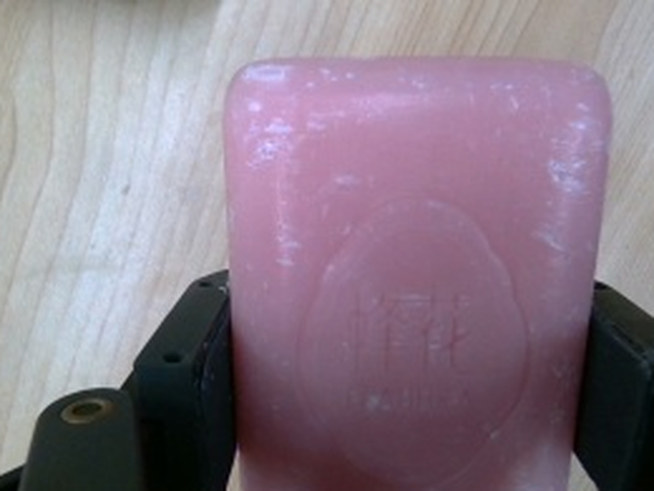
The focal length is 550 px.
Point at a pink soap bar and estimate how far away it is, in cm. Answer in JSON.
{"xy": [416, 167], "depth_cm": 6.4}
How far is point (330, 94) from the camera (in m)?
0.062
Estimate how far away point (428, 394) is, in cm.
7.1
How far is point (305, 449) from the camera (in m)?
0.074
